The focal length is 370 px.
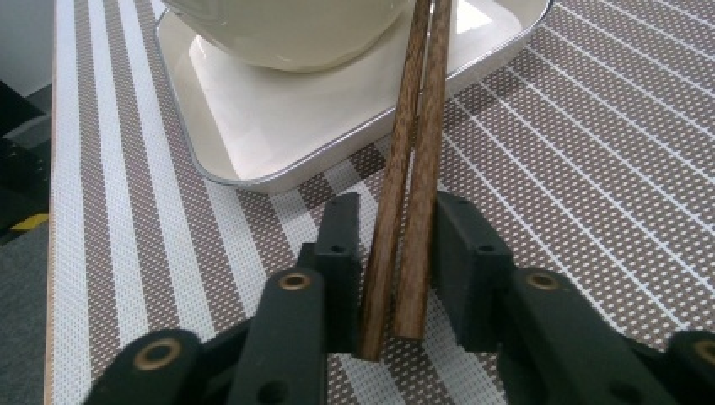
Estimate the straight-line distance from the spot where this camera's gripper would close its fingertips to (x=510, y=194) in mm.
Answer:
41

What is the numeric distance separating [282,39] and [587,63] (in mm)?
114

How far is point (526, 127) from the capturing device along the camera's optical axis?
0.426ft

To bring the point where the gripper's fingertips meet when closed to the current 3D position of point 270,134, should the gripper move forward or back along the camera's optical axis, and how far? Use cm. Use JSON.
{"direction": "forward", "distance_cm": 4.0}

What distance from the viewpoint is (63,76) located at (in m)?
0.227

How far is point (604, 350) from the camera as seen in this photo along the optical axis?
0.052 meters

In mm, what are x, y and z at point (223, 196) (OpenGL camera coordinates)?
(-54, 3, -147)

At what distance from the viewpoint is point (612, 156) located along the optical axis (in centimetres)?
11.7

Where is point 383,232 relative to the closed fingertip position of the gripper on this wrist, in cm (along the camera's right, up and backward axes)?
(-0.3, 0.0, 2.4)

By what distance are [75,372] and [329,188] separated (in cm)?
10.8

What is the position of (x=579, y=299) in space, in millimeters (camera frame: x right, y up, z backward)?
(38, -17, -63)

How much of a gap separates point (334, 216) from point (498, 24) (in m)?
0.120

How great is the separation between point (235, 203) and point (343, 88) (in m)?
0.066

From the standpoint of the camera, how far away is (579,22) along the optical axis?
0.148m

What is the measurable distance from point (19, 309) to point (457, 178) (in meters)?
1.231

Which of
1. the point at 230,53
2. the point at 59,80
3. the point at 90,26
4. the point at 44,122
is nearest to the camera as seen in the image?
the point at 230,53

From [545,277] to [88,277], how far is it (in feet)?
0.530

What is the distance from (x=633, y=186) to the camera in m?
0.111

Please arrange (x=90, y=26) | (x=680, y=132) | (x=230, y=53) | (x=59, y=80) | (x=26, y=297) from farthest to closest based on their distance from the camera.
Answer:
(x=26, y=297) > (x=90, y=26) > (x=59, y=80) > (x=230, y=53) > (x=680, y=132)

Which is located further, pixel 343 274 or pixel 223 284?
pixel 223 284

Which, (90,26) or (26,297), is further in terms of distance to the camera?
(26,297)

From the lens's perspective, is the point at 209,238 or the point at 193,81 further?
the point at 193,81

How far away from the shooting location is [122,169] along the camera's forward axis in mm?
171

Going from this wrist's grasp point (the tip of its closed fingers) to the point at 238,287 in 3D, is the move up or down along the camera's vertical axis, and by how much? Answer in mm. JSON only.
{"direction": "down", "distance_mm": 22}

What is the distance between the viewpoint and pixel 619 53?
5.35 inches

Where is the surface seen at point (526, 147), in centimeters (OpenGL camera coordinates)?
(5.8, 1.9, -12.6)

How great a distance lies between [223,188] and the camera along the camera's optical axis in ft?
0.491
